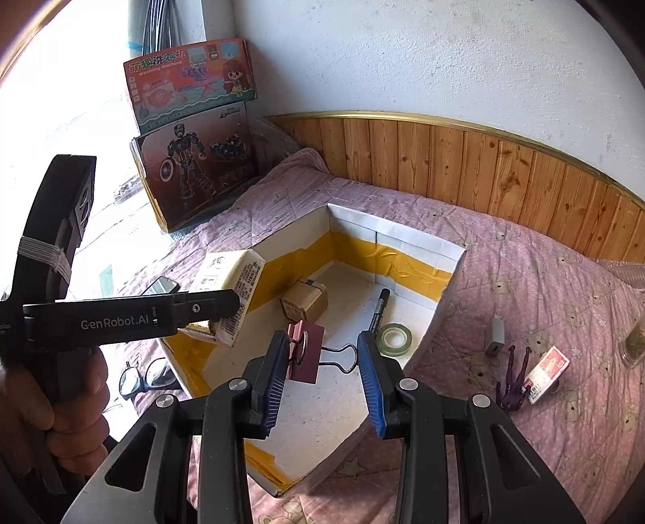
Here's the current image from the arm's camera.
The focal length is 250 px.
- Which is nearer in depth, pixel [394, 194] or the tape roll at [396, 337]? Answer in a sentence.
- Looking at pixel [394, 194] and the tape roll at [396, 337], what sits nearer the lens is the tape roll at [396, 337].
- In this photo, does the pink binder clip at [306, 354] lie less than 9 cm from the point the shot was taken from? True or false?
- False.
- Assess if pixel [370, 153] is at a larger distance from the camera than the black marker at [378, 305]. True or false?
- True.
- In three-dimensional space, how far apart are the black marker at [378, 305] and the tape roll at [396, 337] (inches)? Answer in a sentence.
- The tape roll at [396, 337] lies at a distance from the black marker at [378, 305] of about 2.2 in.
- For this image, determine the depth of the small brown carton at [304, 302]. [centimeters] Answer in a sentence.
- The distance from the camera to the small brown carton at [304, 302] is 32.6 cm.
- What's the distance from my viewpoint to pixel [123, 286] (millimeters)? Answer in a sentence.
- The camera sees pixel [123, 286] at a depth of 488 mm.
